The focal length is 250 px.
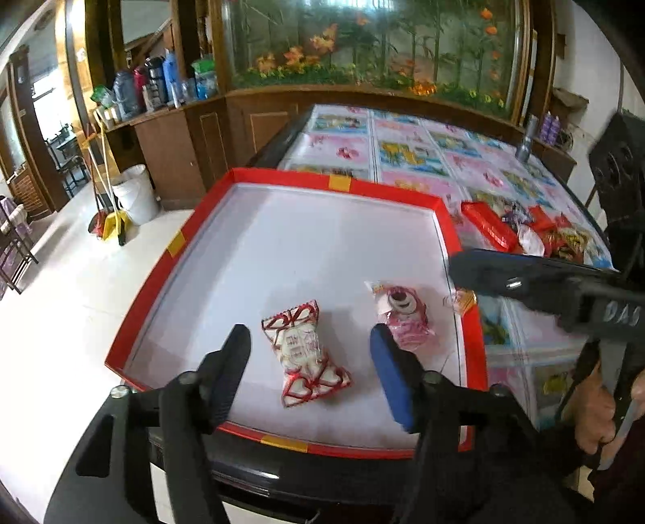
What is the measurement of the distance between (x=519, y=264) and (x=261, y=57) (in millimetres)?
1517

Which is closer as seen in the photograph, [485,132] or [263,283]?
[263,283]

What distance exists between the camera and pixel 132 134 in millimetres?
1323

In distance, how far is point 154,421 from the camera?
56 mm

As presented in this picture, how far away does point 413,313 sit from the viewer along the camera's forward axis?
0.543ft

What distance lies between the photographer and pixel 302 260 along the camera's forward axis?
0.221 m

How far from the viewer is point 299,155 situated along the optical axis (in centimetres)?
40.1

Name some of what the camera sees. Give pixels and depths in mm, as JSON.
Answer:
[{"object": "red-rimmed white tray", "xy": [241, 174], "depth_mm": 287}, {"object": "red-and-white candy packet", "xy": [303, 355], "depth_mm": 144}, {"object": "patterned table cover", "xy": [407, 153], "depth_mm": 427}, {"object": "pink bear snack packet", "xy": [403, 312], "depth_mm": 165}, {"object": "white bucket", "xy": [136, 193], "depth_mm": 1309}, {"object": "small orange wrapper", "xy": [460, 300], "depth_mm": 181}]

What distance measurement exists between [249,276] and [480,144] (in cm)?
68.9

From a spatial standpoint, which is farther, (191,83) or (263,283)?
(191,83)

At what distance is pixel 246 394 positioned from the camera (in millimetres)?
141

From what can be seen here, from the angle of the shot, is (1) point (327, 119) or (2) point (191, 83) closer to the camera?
(1) point (327, 119)

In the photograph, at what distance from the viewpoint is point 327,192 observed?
0.952ft

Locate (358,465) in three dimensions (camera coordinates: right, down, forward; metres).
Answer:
(0.023, 0.122, 0.111)

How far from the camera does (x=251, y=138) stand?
1.315m

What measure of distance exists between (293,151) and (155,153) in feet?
4.504

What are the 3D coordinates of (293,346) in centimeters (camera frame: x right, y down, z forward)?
(-1.8, 5.2, 14.6)

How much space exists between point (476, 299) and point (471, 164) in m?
0.397
